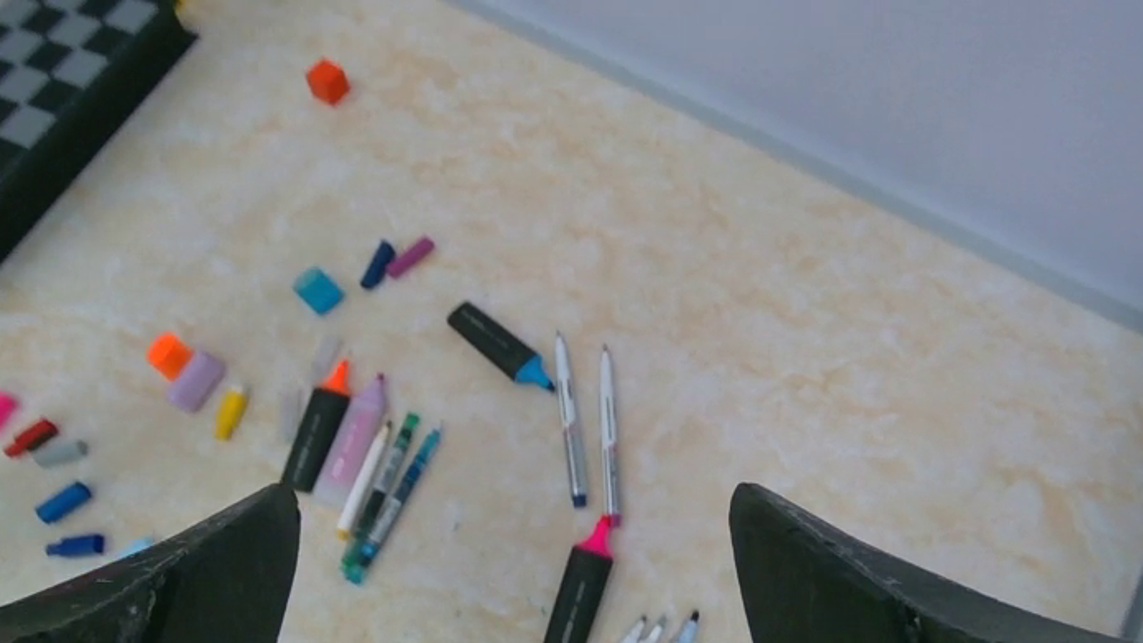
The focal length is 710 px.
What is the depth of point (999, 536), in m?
0.460
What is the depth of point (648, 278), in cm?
54.8
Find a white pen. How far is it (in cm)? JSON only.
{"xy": [561, 349], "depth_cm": 52.1}
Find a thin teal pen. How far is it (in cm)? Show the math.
Position in the image: (367, 546)
Endpoints: (348, 577), (434, 427)
Size in pixels = sqrt((434 - 348)^2 + (577 - 427)^2) = 173 px
Physical size: about 11.4 cm
Distance from the camera = focal length * physical size / size in pixels = 710 * 11.4 / 173 = 46.8 cm
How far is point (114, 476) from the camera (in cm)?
49.6
